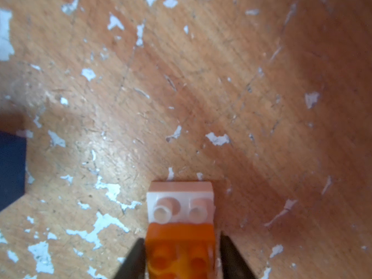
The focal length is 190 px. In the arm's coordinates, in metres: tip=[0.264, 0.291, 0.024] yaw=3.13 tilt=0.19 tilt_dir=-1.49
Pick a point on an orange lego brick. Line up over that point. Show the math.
Orange lego brick: pixel (182, 269)
Spot straight below the gripper: (184, 247)
Offset right in the picture ≈ -0.001 m
Offset up in the picture ≈ 0.001 m
Picture right, in the arm's axes = (cos(yaw), sin(yaw)) = (cos(3.13), sin(3.13)) = (-1.000, 0.012)
Picture up, in the arm's axes = (-sin(yaw), cos(yaw)) = (-0.012, -1.000)
Move = offset right * picture right + offset up * picture up = -0.001 * (-1.000, 0.012) + 0.001 * (-0.012, -1.000) = (0.001, -0.001) m
New position = tip + move = (0.264, 0.291) + (0.001, -0.001) = (0.265, 0.290) m
Length of the move = sqrt(0.001^2 + (-0.001)^2) = 0.001 m
Lined up before moving (within 0.02 m)? 0.001 < 0.02, so yes
